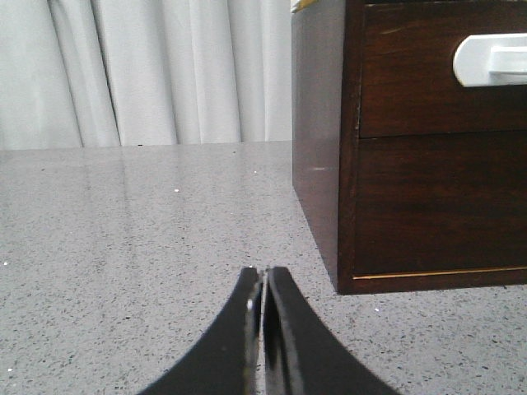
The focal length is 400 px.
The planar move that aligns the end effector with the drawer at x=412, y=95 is ten centimetres to the right and three centimetres up.
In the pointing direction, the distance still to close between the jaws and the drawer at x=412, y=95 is sixteen centimetres.
